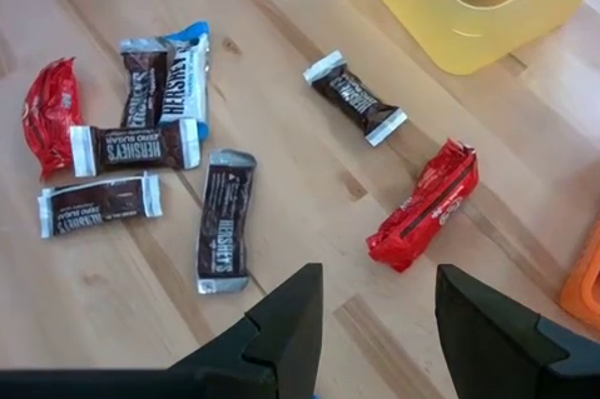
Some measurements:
Query: Is the red candy still farther away than 0.053 m along the line the tool tip is pointing? (yes/no)
Result: yes
Query: Find the left/right offset of the red candy relative to the tips of the gripper. No need to be exact.
Result: Approximately 0.03 m to the right.
